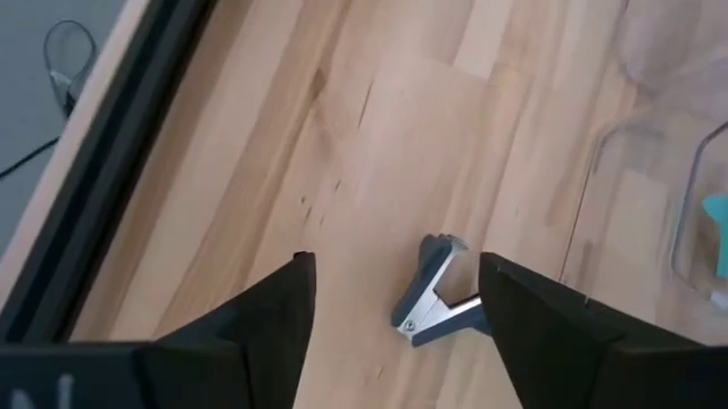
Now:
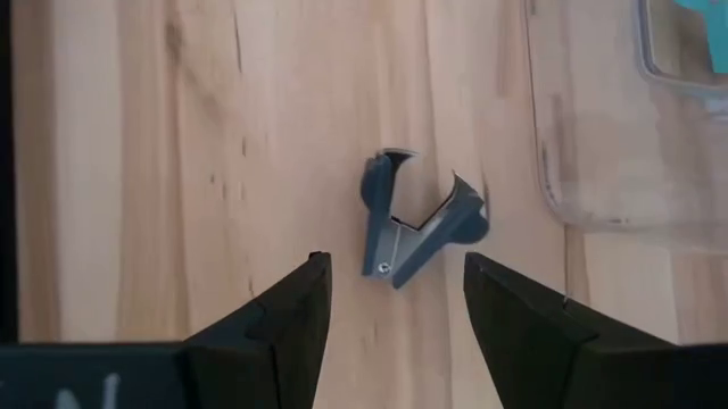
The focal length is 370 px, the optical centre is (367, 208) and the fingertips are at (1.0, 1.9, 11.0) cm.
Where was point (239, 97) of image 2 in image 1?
[349, 144]
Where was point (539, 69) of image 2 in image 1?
[584, 216]
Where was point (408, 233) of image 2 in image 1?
[440, 306]
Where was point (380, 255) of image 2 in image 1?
[413, 313]
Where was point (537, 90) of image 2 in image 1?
[577, 230]
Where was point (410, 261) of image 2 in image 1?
[431, 330]
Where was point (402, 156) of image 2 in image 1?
[457, 243]
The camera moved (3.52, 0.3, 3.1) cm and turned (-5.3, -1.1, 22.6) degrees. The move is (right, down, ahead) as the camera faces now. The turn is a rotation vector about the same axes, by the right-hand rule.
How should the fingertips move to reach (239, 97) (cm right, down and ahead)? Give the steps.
Same point in image 1: (349, 144)
Lens distortion: small
With the camera's turn undone = (349, 144) rotated by (5.3, 1.1, -22.6) degrees = (325, 120)
Parallax in x = 325 − 239 = 86 px
Pixels from centre = 325 − 367 = -42 px
Depth = (focal length × move right − pixels from centre × move ahead) ÷ parallax = (370 × 3.52 − (-42) × 3.1) ÷ 86 = (1302.4 − (-130.2)) ÷ 86 = 1432.6 ÷ 86 = 16.7 cm
Right of the camera = (x − centre x) × depth ÷ focal length = (239 − 367) × 16.7 ÷ 370 = -5.8 cm
Down from the camera = (y − centre y) × depth ÷ focal length = (97 − 208) × 16.7 ÷ 370 = -5.0 cm
Offset = (right, down, depth) − fingertips = (-5.8, -5.0, 16.7) − (1.0, 1.9, 11.0) = (-6.8, -6.9, 5.7) cm
Between the fingers? no
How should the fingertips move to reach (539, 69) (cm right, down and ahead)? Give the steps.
Same point in image 1: (584, 216)
Lens distortion: small
With the camera's turn undone = (584, 216) rotated by (5.3, 1.1, -22.6) degrees = (576, 95)
Parallax in x = 576 − 539 = 37 px
Pixels from centre = 576 − 367 = 209 px
Depth = (focal length × move right − pixels from centre × move ahead) ÷ parallax = (370 × 3.52 − 209 × 3.1) ÷ 37 = (1302.4 − 647.9) ÷ 37 = 654.5 ÷ 37 = 17.7 cm
Right of the camera = (x − centre x) × depth ÷ focal length = (539 − 367) × 17.7 ÷ 370 = 8.2 cm
Down from the camera = (y − centre y) × depth ÷ focal length = (69 − 208) × 17.7 ÷ 370 = -6.6 cm
Offset = (right, down, depth) − fingertips = (8.2, -6.6, 17.7) − (1.0, 1.9, 11.0) = (7.2, -8.5, 6.7) cm
Between the fingers? no
